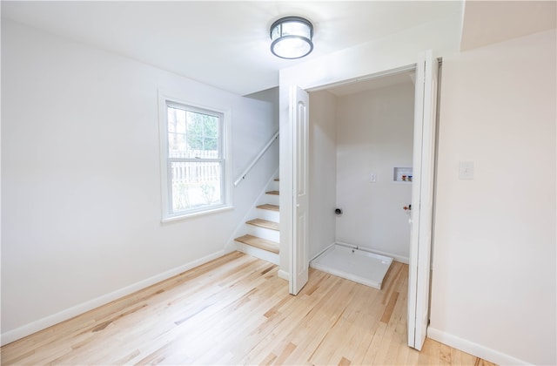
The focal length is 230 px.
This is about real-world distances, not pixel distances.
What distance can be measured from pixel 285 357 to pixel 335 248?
80.3 inches

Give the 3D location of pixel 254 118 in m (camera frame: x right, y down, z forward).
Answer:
(-0.38, -1.02, 3.57)

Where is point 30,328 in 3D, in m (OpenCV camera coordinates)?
(-1.91, 1.12, 1.75)

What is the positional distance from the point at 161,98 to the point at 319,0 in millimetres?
1861

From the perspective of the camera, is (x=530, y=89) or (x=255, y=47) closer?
(x=530, y=89)

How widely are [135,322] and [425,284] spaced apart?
2.27 meters

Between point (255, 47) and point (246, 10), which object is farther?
point (255, 47)

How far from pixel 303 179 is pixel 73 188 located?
2037mm

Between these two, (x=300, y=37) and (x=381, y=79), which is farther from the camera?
(x=381, y=79)

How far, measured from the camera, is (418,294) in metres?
1.54

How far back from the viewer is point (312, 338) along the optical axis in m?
1.72

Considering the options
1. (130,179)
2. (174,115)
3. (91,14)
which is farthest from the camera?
(174,115)

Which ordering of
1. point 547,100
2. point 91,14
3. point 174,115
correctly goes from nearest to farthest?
point 547,100, point 91,14, point 174,115

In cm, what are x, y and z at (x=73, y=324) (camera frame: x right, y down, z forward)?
(-169, 117, 187)

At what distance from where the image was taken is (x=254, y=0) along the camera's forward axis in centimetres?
140

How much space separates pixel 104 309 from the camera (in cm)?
206

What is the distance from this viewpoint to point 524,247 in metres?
1.38

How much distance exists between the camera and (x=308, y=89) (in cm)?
225

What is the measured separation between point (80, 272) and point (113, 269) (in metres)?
0.25

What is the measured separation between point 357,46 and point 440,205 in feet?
4.72

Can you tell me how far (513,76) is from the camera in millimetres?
1368

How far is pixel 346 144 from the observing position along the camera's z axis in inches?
133

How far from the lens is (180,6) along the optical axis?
1.45 m
